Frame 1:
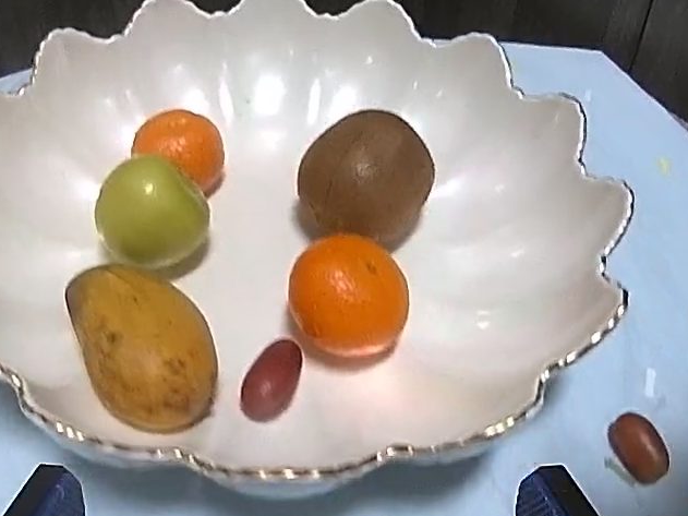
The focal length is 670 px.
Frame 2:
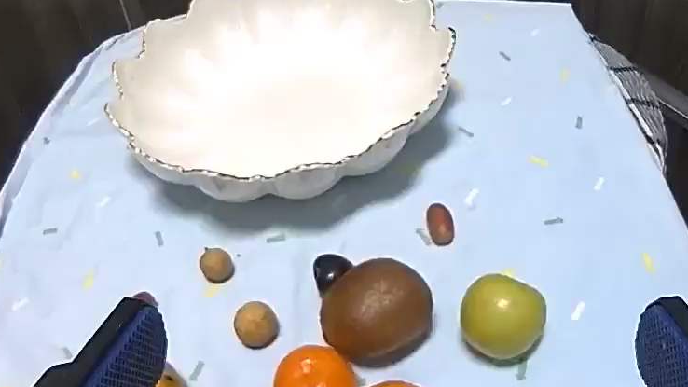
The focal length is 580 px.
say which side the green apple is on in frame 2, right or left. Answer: Right.
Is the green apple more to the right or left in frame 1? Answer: Left.
